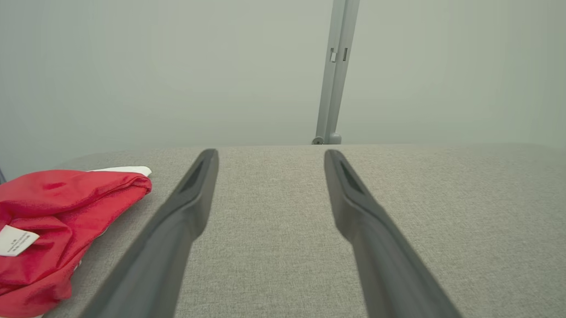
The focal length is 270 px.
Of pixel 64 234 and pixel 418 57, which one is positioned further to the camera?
pixel 418 57

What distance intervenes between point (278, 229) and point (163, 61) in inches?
21.73

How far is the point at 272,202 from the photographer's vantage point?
0.343m

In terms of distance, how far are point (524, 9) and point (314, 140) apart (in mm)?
682

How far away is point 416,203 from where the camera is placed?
365 mm

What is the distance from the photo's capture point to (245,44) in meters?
0.653

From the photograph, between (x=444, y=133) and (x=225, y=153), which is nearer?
(x=225, y=153)

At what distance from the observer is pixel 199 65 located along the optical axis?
0.659m

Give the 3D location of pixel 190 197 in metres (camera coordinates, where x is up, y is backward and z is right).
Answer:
(-0.012, -0.080, -0.028)

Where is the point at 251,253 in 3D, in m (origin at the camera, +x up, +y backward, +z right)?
(-0.097, -0.277, -0.032)

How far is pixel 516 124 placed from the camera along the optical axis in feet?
3.057

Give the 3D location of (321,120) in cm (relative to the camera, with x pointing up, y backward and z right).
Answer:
(11.6, -80.3, 11.5)

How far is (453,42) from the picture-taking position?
751mm

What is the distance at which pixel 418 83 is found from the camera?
79.9 centimetres

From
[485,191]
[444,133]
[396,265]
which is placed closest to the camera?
[396,265]

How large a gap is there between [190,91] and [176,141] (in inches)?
6.19

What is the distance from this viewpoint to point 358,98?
2.610 ft

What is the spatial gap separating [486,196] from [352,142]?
0.494 meters

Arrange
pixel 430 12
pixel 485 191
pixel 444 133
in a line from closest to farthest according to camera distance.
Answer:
pixel 485 191 < pixel 430 12 < pixel 444 133

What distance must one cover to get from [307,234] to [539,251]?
26.3 centimetres

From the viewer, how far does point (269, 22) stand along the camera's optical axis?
637 millimetres

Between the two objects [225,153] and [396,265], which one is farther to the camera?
[225,153]

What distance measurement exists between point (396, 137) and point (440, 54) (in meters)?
0.267
